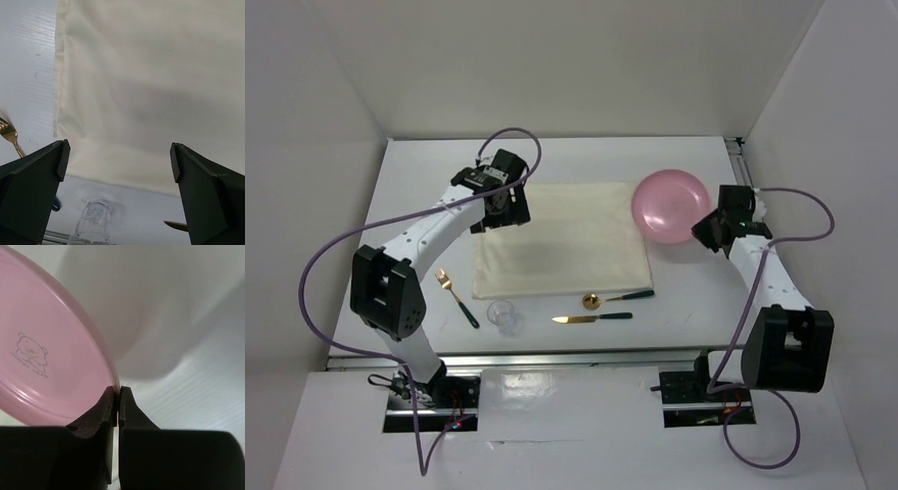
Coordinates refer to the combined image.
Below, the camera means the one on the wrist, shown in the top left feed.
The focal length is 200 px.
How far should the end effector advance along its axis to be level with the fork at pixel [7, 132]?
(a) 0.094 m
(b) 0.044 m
a
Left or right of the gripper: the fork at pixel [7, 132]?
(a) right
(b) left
b
